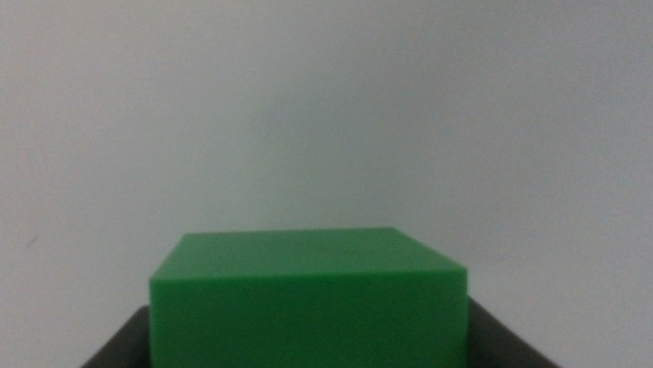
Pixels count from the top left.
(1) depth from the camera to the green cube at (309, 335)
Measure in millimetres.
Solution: 90 millimetres
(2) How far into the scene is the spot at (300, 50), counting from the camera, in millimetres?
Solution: 171 millimetres
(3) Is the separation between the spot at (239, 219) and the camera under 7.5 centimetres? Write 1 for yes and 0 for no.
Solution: 0
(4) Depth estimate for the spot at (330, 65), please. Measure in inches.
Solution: 6.9 inches
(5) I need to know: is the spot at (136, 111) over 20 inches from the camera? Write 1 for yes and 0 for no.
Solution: 0
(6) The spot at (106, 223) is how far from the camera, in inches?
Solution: 6.6 inches
